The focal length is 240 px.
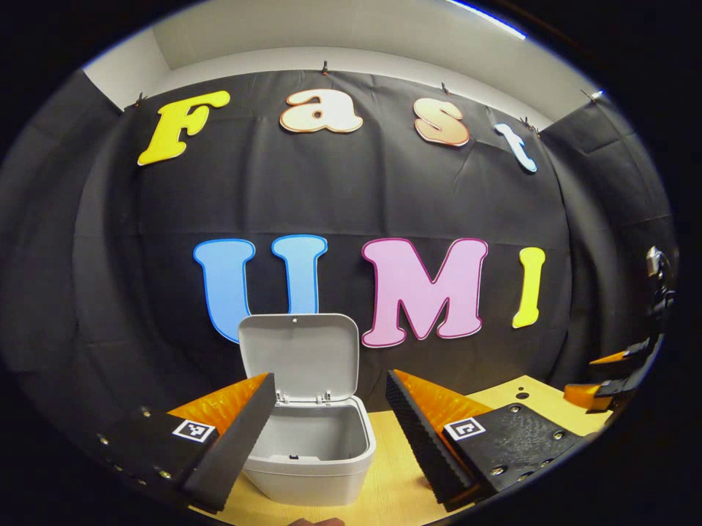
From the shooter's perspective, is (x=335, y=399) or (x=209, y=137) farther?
(x=209, y=137)

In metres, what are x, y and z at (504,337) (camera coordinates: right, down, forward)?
(0.519, 0.272, 0.623)

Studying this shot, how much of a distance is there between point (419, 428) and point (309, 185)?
590 millimetres

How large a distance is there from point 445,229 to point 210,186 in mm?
648

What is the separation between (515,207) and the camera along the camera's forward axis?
622 mm

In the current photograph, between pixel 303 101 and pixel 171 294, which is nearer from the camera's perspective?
pixel 171 294

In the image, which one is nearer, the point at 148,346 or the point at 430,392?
the point at 430,392

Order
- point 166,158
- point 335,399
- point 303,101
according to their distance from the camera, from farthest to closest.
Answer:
point 303,101, point 166,158, point 335,399

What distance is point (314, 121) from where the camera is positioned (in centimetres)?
56.3

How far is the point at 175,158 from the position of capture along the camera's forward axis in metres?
0.48

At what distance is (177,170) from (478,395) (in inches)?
52.00

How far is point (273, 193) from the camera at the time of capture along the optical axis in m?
0.54

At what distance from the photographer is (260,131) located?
53.3cm

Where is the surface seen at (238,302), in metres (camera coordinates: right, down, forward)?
(-0.278, 0.111, 0.527)

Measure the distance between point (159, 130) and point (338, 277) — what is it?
0.81m

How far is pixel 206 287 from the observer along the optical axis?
0.51 m

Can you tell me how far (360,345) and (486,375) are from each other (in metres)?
0.51

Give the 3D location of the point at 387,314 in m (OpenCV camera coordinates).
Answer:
(0.095, 0.150, 0.587)

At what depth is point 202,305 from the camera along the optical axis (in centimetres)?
51.5

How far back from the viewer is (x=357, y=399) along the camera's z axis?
0.37 meters

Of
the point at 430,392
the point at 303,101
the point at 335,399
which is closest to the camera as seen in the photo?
the point at 430,392

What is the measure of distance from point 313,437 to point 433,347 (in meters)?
0.42

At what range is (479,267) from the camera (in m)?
0.60
